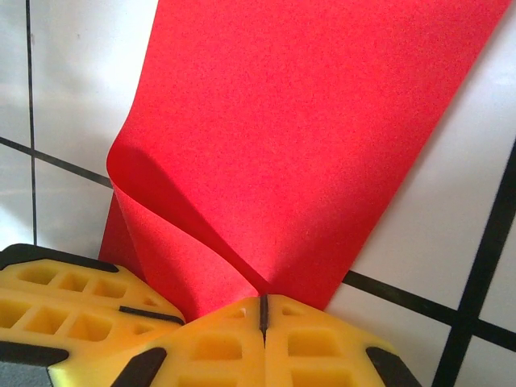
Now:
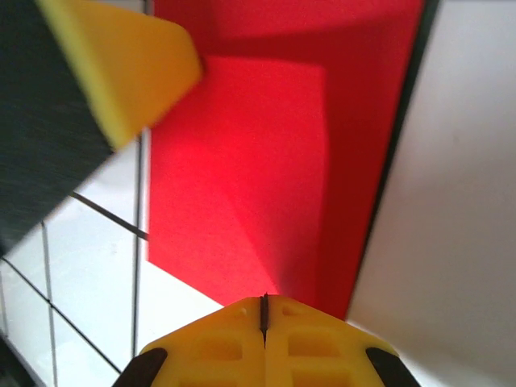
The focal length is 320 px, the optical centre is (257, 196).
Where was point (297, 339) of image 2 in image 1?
on the gripper
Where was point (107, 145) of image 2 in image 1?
moved
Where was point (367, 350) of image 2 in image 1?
on the gripper
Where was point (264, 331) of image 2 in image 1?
on the gripper
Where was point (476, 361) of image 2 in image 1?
out of view
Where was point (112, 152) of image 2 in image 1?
moved
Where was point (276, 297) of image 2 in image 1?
on the gripper
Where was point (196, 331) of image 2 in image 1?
on the gripper
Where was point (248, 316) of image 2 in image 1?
on the gripper
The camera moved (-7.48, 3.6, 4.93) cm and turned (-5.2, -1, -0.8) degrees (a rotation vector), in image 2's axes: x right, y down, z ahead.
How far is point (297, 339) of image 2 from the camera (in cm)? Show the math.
In image 1: it moves with the camera, so can't triangulate
Depth: about 7.1 cm
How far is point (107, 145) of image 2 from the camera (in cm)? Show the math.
In image 1: it moved, so can't triangulate
Depth: about 7.3 cm
